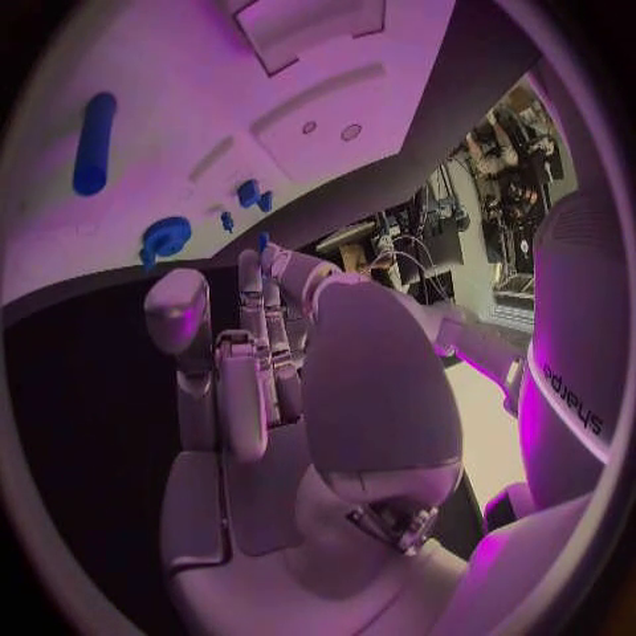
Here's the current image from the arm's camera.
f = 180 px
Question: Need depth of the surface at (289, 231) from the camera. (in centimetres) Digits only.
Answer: 42.0

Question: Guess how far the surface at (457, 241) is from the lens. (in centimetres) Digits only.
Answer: 115.1

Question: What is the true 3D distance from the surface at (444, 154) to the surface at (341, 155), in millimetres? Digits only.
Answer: 251

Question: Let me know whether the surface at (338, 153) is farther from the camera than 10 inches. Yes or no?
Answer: No.

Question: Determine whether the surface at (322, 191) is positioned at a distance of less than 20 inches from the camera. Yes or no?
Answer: Yes.

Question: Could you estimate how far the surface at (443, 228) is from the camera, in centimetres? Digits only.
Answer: 119.9

